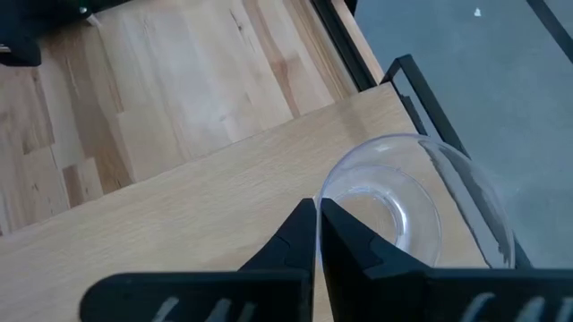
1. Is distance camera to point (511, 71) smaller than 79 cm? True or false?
false
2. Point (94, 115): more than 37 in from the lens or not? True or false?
false
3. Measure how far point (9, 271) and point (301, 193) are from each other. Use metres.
0.228 m
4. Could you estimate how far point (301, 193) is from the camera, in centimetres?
22.5 cm
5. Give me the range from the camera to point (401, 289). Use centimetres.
4.3 cm
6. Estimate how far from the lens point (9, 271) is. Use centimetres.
21.6 cm
